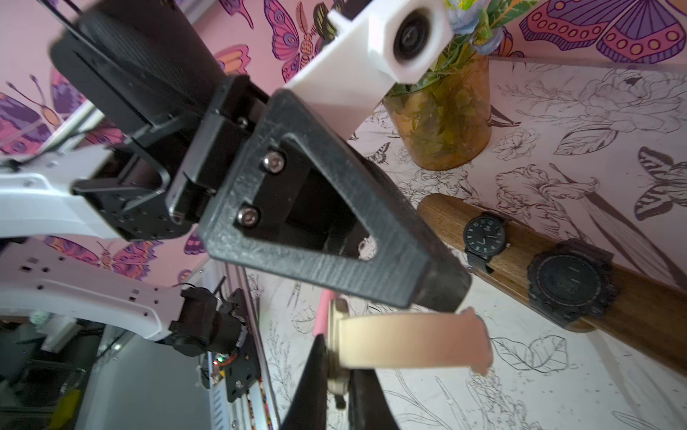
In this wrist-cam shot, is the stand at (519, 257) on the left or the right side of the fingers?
right

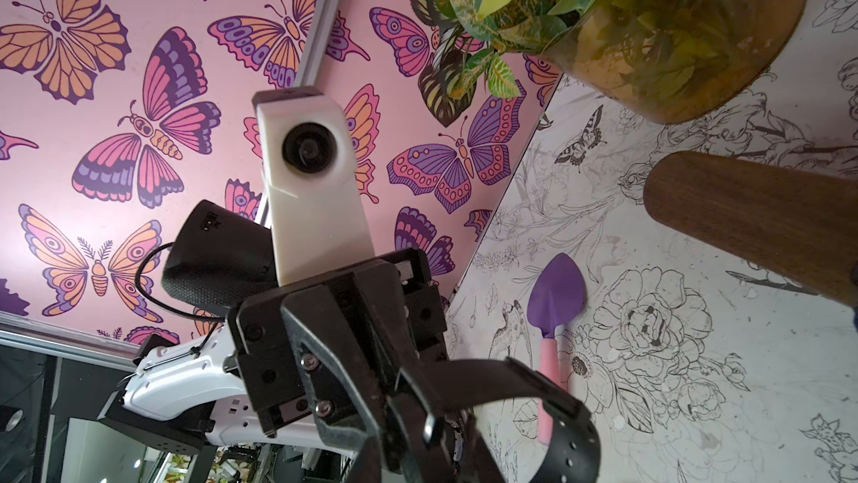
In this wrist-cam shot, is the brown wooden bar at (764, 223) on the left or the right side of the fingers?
right

